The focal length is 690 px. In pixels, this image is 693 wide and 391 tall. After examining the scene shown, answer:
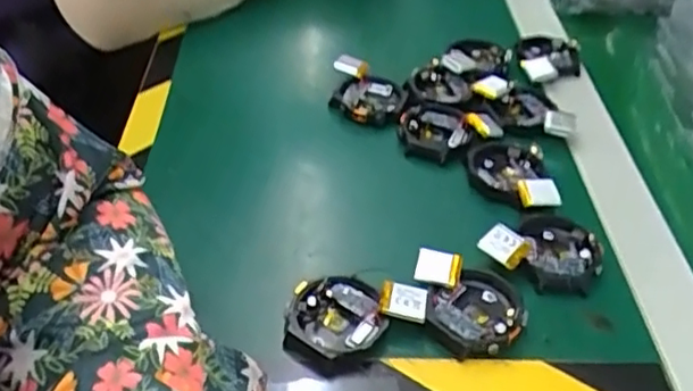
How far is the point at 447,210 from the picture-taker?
50.3 centimetres

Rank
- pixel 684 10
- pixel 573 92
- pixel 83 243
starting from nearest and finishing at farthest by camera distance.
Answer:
1. pixel 83 243
2. pixel 573 92
3. pixel 684 10

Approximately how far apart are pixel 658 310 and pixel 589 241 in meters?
0.067

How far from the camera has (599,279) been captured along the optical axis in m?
0.384

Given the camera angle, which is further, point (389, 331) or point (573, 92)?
point (573, 92)

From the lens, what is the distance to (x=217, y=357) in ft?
0.853

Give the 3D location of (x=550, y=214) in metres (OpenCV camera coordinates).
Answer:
(0.123, 0.011, 0.416)

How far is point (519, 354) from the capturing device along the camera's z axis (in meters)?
0.348

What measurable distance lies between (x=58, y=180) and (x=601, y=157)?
36.5cm

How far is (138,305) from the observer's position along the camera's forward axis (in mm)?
257

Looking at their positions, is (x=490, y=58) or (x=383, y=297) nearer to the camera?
(x=383, y=297)

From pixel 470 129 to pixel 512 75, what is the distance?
8.7cm

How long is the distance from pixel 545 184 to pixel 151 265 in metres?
0.262

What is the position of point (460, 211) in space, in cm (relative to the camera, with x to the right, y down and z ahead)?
(7.9, 1.1, 47.9)

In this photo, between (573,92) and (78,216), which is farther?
(573,92)

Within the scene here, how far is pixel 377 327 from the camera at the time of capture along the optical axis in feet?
1.134

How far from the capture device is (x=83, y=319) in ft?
0.812

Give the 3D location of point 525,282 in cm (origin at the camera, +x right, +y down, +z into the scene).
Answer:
(9.8, 4.8, 38.0)

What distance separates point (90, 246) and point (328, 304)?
0.438ft

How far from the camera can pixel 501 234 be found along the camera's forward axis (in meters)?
0.387

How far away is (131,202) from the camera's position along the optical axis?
11.60 inches

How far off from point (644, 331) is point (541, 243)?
74mm

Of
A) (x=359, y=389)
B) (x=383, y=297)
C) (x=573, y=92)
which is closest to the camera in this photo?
(x=359, y=389)
